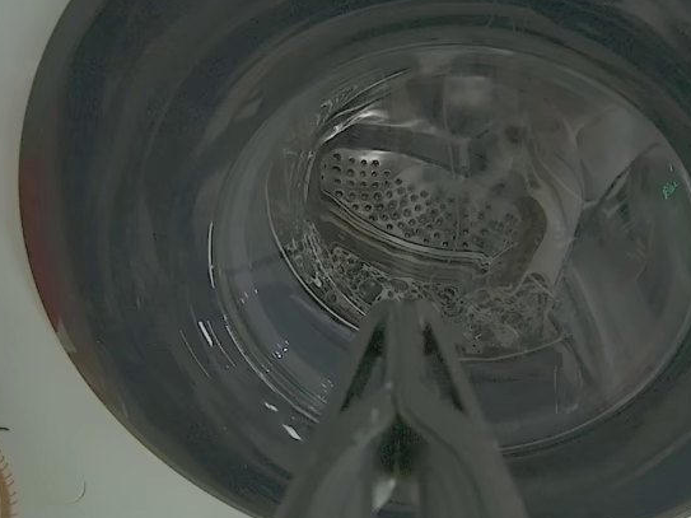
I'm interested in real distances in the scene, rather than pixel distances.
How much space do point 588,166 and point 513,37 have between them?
91 mm

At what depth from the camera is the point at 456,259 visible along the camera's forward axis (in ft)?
1.37

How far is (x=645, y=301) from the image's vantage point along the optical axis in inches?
14.50

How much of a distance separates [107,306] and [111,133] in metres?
0.11

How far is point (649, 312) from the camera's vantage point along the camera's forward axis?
37.0 cm

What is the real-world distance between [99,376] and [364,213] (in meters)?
0.21

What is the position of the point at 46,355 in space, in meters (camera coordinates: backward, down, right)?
(-0.467, 0.072, -0.218)

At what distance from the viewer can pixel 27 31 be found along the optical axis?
335 mm

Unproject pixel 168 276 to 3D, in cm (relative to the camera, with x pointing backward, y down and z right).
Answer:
(-39.1, 1.1, -10.8)

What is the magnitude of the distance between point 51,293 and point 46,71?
0.448 ft

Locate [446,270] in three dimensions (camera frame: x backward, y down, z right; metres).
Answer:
(-0.422, 0.008, 0.070)

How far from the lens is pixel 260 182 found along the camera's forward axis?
1.259ft

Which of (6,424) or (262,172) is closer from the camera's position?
(262,172)

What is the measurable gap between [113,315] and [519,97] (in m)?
0.27

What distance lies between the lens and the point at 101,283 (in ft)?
1.26

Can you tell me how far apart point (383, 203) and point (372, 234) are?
0.084 feet

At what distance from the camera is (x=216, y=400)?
439 mm

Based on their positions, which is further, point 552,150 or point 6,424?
point 6,424

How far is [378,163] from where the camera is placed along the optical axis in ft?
1.28

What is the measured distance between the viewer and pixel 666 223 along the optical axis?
33.4cm
